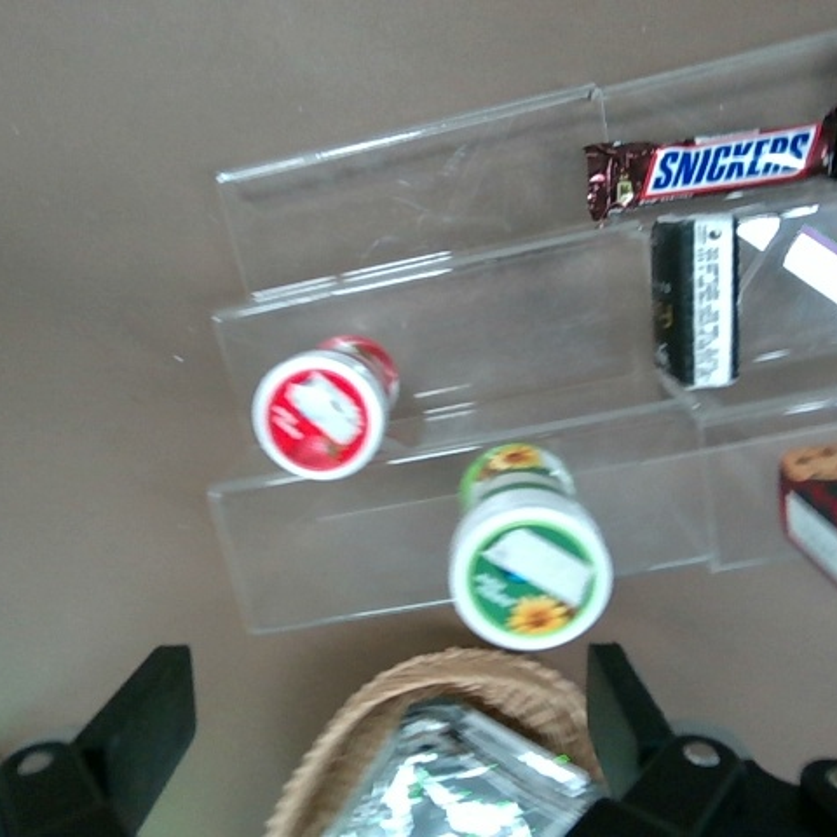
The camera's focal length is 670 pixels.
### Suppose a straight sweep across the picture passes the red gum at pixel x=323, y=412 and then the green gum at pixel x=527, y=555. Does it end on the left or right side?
Right

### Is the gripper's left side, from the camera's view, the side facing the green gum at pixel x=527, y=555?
No

